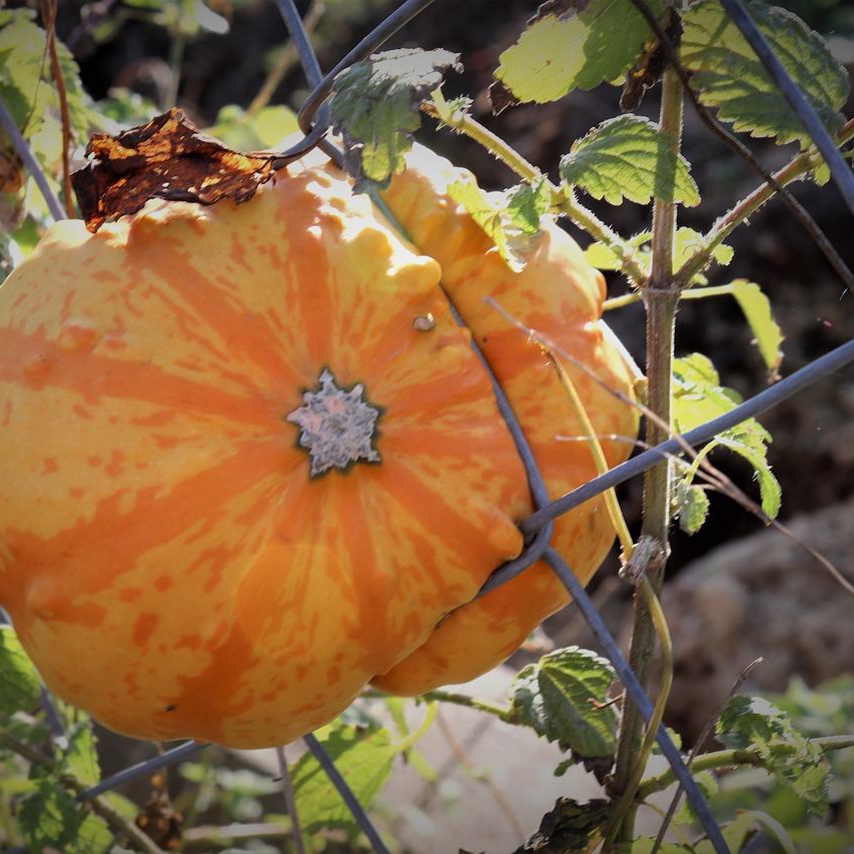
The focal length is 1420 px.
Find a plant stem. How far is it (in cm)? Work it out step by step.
Position in the image: (654, 430)
Opposite edges: (629, 840), (674, 71)
Size in pixels = √((674 − 629)² + (840 − 71)²) = 770 px
Actual size ≈ 15.5 cm
Distance = focal length × actual size ÷ size in pixels = 1420 × 15.5 ÷ 770 = 28.6 cm
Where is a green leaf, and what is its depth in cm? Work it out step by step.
Position in the image: (715, 404)
Opposite edges: (675, 359), (781, 506)
Size in pixels = √((781 − 675)² + (506 − 359)²) = 181 px
Actual size ≈ 4.0 cm
Distance = focal length × actual size ÷ size in pixels = 1420 × 4.0 ÷ 181 = 31.4 cm
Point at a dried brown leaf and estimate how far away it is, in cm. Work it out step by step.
Position in the image: (163, 170)
Opposite edges: (71, 178), (273, 158)
Size in pixels = √((273 − 71)² + (178 − 158)²) = 203 px
Actual size ≈ 4.1 cm
Distance = focal length × actual size ÷ size in pixels = 1420 × 4.1 ÷ 203 = 28.7 cm
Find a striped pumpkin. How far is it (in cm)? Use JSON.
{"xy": [237, 465], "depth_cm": 28.1}
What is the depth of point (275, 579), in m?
0.279
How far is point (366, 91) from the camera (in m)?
0.263
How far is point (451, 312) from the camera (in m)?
0.297
